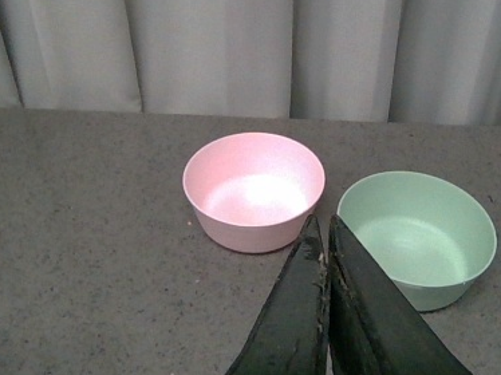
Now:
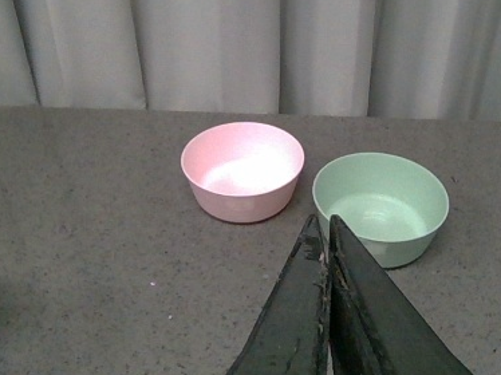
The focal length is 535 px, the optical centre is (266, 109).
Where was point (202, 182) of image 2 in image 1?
[207, 206]
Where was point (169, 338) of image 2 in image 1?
out of view
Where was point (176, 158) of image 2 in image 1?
[176, 172]
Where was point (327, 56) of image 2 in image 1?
[346, 55]
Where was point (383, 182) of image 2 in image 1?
[415, 205]
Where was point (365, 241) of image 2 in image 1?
[401, 285]
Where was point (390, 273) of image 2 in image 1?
[427, 318]
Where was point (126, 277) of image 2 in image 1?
[120, 323]
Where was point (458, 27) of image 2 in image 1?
[495, 24]
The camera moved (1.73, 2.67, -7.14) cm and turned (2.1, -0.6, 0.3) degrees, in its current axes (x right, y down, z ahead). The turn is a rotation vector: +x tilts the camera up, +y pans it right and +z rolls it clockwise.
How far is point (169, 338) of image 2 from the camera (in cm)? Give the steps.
Same point in image 1: out of view, so can't triangulate
Depth by eye: about 40.1 cm
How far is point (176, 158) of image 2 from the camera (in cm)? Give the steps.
Same point in image 1: (176, 172)
Lens distortion: small
Corrected for the turn = (176, 172) rotated by (-2.1, 0.6, -0.3) degrees = (182, 192)
Parallax in y = 192 - 158 = 34 px
Pixels from centre = 192 - 109 = 83 px
Depth = (focal length * move down - pixels from centre * move ahead) / parallax = (535 * 2.67 - 83 * (-7.14)) / 34 = (1428.45 - (-592.62)) / 34 = 2021.07 / 34 = 59.4 cm
